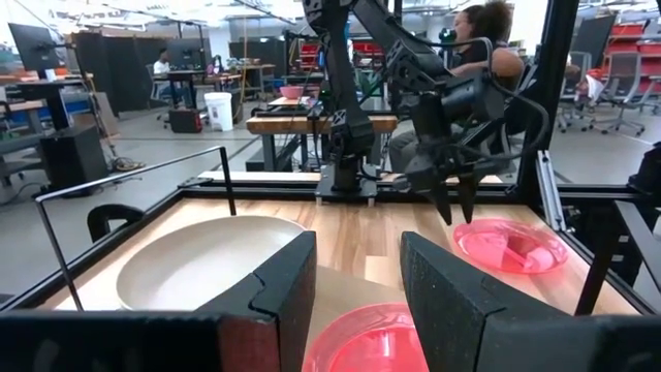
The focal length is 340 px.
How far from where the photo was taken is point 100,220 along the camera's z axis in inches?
24.16

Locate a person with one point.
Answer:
(480, 48)

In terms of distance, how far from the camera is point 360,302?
354mm

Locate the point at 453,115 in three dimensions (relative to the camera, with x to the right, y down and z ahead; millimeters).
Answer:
(175, -107, 483)

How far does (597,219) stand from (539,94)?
0.964ft

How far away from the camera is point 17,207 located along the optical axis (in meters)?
2.92

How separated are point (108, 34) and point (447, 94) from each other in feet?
17.74

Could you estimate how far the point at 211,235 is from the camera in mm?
428

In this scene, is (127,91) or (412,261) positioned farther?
(127,91)

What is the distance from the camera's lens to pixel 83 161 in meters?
3.08

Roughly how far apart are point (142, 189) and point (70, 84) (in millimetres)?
1387

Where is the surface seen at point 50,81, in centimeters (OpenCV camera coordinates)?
(-274.8, -104.9, 321.6)

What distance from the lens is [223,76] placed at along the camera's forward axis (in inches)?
186.46

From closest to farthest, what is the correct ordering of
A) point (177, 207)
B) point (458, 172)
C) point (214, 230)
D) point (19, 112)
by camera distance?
point (214, 230)
point (458, 172)
point (177, 207)
point (19, 112)

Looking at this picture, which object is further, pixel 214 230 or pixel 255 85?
pixel 255 85

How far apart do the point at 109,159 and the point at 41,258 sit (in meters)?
1.78

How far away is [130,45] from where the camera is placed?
14.818 ft

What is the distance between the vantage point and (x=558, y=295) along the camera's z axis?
1.395 ft
